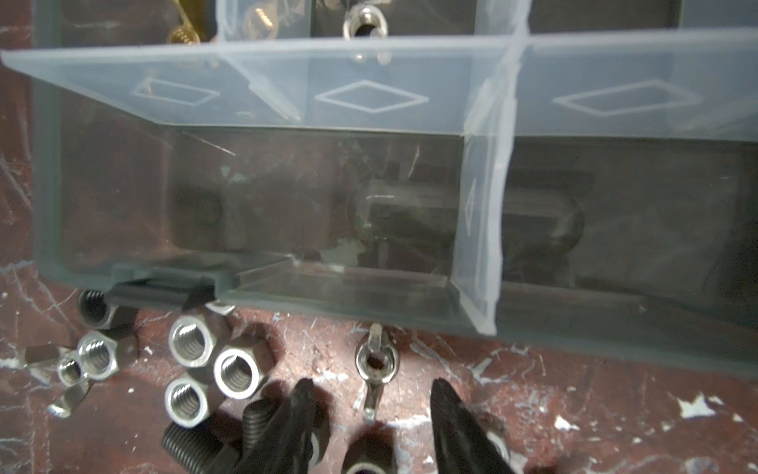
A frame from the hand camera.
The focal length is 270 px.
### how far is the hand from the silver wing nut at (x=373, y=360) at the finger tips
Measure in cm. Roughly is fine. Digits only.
3

